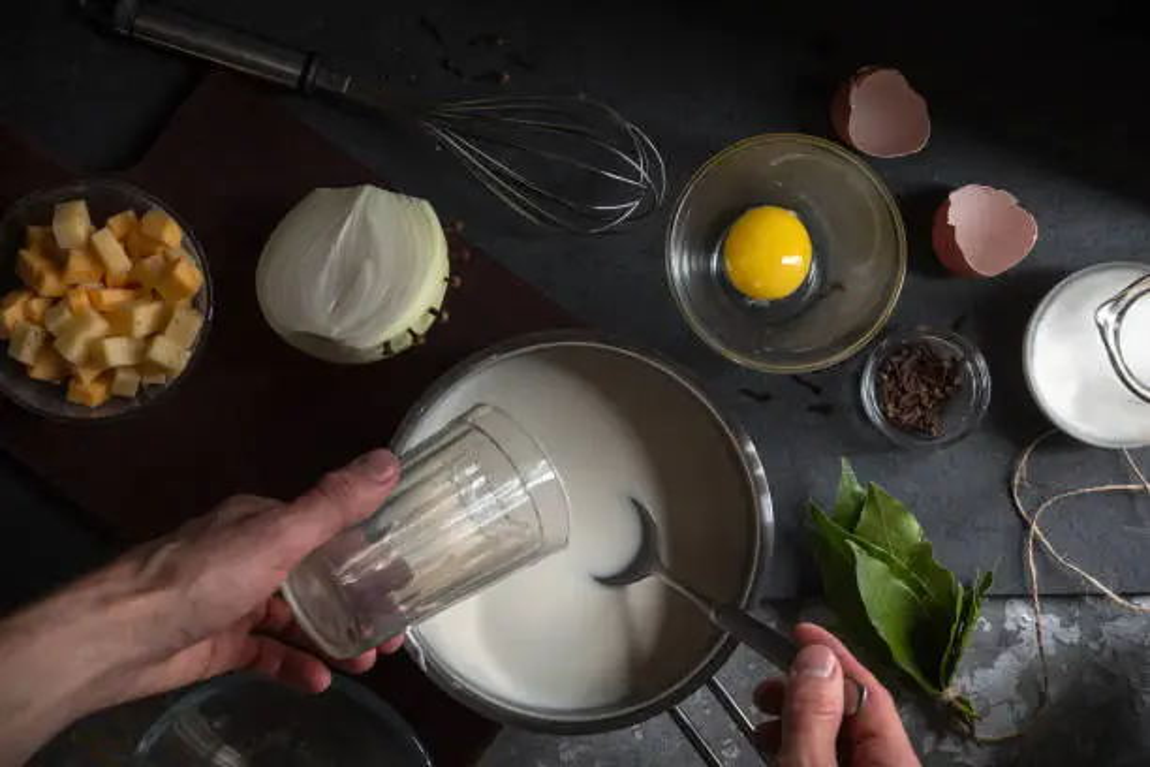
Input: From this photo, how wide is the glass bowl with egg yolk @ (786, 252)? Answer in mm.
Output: Around 126 mm across.
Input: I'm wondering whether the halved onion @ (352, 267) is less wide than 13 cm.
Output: Yes
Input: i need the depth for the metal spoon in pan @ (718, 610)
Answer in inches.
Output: Depth: 32.5 in.
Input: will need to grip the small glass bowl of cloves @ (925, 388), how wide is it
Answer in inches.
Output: Somewhere near 2.7 in.
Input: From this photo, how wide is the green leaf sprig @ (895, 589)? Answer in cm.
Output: 8.1 cm or so.
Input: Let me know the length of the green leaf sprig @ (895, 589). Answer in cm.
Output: Estimated 14.9 cm.
